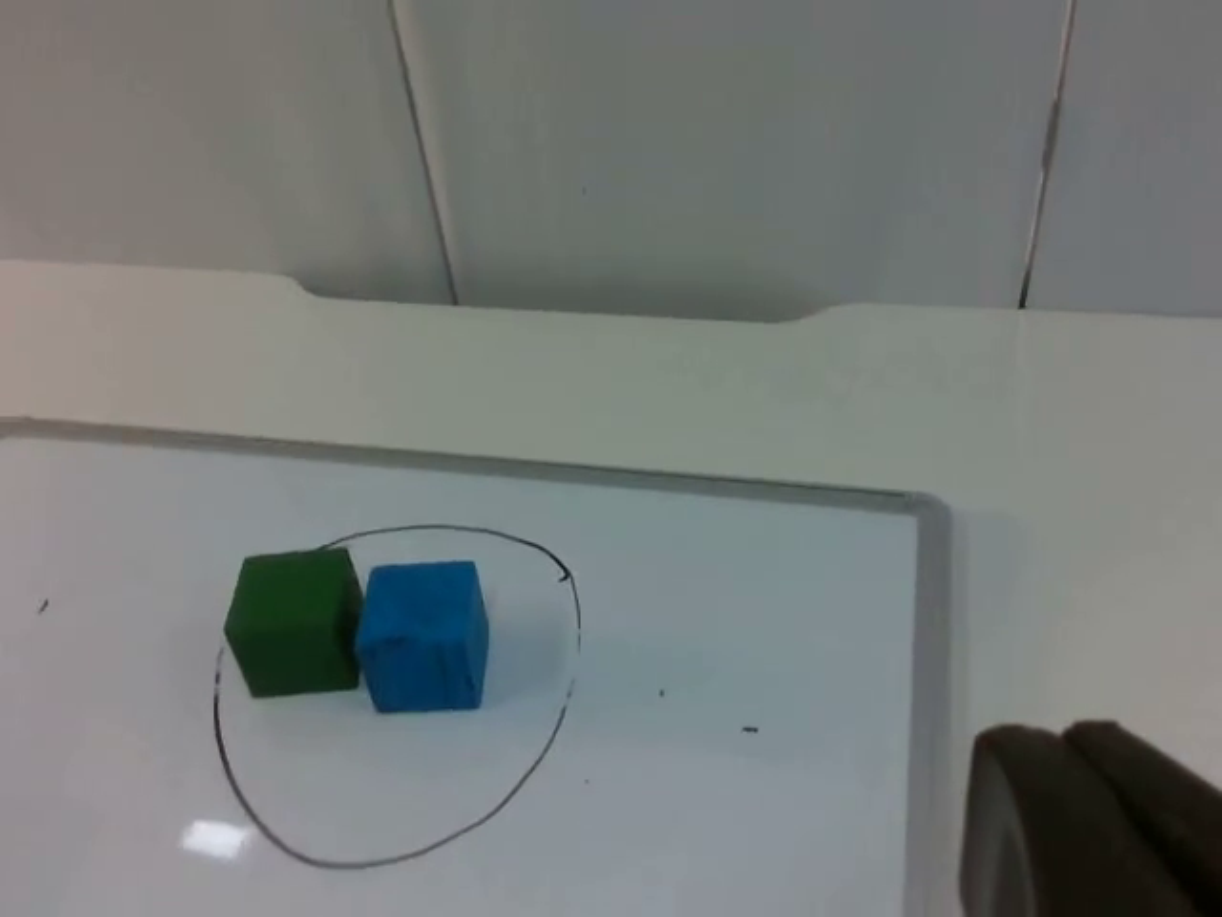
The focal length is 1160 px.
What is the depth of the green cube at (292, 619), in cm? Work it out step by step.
True span ≈ 6.4 cm
Edges: (287, 555), (299, 692)
Span in pixels = √((299 - 287)² + (692 - 555)²) = 138 px
Distance from the camera = focal length × true span / span in pixels = 1160 × 6.4 / 138 = 53.8 cm
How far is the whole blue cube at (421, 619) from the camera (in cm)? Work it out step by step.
True span ≈ 6.7 cm
Edges: (421, 564), (421, 711)
Span in pixels = 711 - 564 = 147 px
Distance from the camera = focal length × true span / span in pixels = 1160 × 6.7 / 147 = 52.9 cm
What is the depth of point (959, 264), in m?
0.757
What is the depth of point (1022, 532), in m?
0.603
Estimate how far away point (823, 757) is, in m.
0.500
